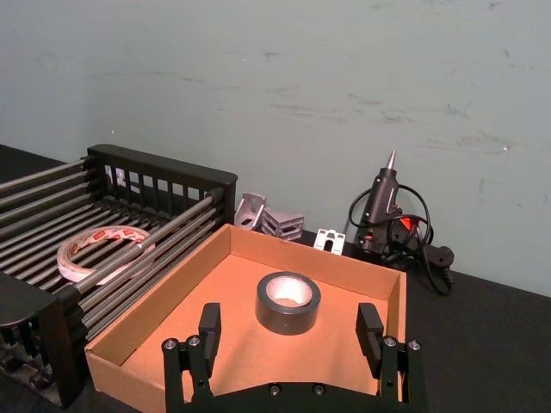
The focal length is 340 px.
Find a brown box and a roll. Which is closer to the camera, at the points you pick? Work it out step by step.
Brown box: at (222, 271), depth ≈ 37.5 cm
Roll: at (287, 296), depth ≈ 33.9 cm
Depths: 33.9 < 37.5
Closer: roll
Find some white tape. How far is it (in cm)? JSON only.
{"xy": [70, 270], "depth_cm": 31.3}
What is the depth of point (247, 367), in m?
0.266
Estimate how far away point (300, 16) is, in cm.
39.1
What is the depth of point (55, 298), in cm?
19.8
